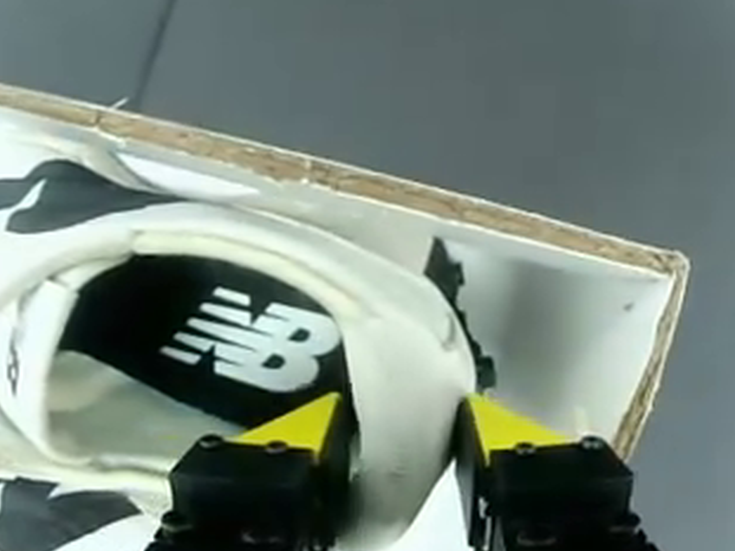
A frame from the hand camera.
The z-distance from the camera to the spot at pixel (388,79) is 7.3 inches.
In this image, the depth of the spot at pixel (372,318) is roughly 4.2 inches.
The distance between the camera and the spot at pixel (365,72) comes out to 7.3 inches.
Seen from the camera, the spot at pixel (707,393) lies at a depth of 8.1 inches.
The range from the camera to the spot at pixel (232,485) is 3.1 inches.
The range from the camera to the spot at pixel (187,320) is 6.4 inches.
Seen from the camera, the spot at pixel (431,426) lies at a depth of 4.4 inches.
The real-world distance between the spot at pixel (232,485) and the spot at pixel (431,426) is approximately 1.9 inches.
